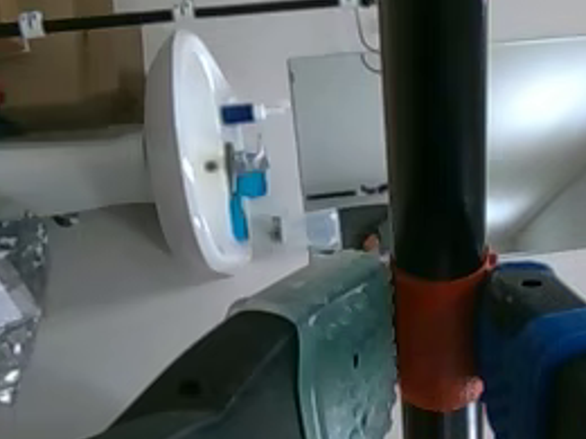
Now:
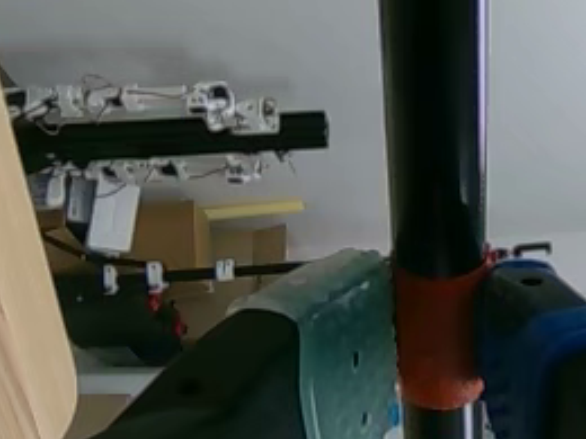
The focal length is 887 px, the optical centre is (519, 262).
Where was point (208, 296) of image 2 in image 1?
[26, 56]
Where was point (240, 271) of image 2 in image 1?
[53, 25]
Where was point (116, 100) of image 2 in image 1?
out of view
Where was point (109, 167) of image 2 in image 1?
out of view
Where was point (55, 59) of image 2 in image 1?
out of view
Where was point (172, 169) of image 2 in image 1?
out of view
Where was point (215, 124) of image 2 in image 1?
out of view
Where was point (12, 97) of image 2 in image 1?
out of view
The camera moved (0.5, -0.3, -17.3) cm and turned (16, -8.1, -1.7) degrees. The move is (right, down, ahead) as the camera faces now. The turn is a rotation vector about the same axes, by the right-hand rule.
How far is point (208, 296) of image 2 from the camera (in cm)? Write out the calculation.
Match in image 1: (26, 56)
Lens distortion: too large to triangulate
Estimated depth ~ 238.4 cm
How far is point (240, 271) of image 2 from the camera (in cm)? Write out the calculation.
Match in image 1: (53, 25)
Lens distortion: too large to triangulate
Estimated depth ~ 180.2 cm
